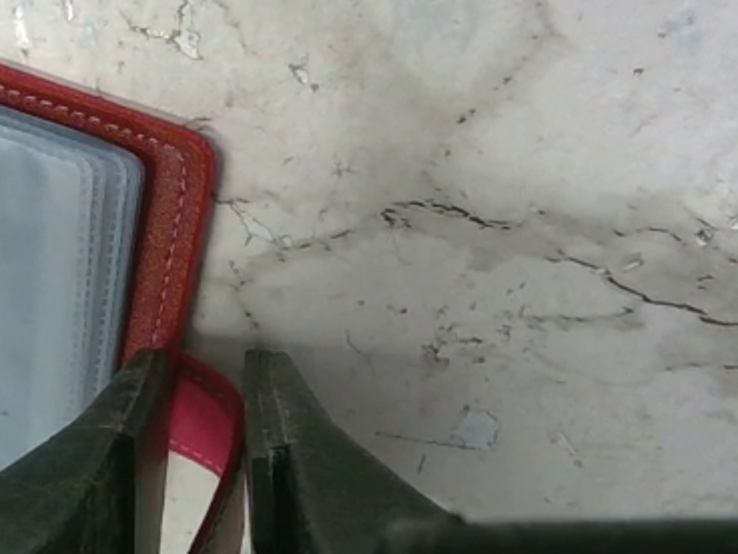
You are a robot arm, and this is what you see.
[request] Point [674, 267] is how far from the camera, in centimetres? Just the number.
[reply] 12.8
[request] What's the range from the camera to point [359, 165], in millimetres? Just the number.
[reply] 131
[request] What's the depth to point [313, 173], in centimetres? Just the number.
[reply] 13.3
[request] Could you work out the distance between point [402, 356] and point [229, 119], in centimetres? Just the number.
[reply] 4.7
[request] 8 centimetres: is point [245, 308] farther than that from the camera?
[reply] yes
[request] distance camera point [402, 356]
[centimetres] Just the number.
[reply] 14.4
